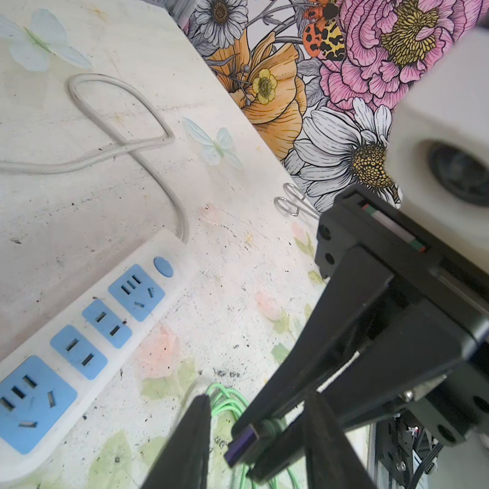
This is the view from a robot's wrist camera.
Give the straight-line distance between the power strip @ (63, 358) and the tool tip.
[A] 5.8 inches
[B] 2.8 inches
A
